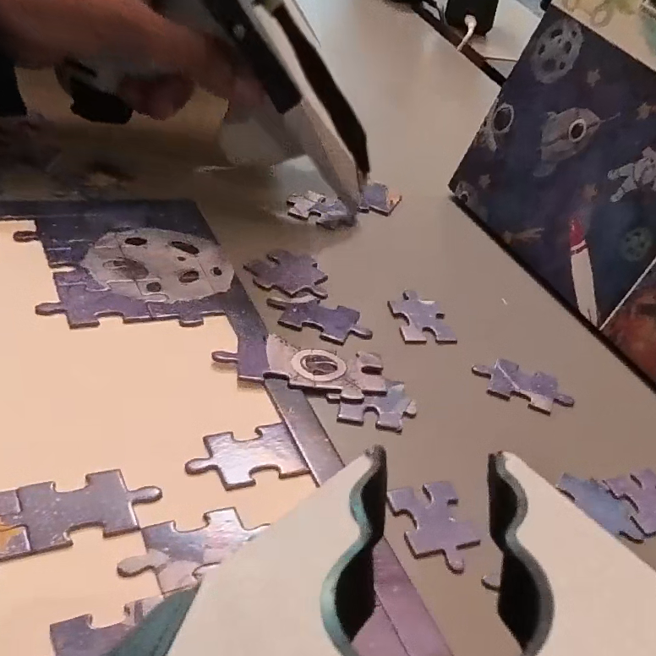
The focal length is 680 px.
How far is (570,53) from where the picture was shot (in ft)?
1.343

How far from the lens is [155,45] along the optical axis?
1.257 feet

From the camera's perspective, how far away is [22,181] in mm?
393

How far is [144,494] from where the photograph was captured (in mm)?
238

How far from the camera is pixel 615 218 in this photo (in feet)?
1.202
